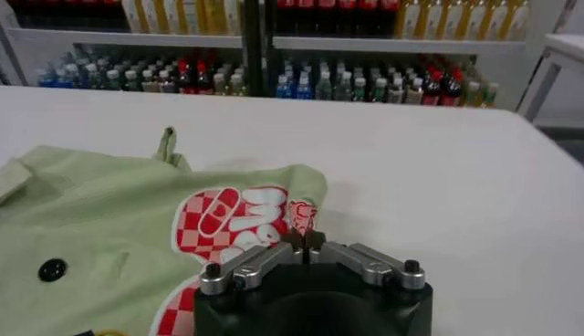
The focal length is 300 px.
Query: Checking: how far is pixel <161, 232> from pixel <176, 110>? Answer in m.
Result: 0.233 m
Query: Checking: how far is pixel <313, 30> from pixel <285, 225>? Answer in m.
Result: 0.988 m
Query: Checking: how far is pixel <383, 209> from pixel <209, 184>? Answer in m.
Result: 0.161 m
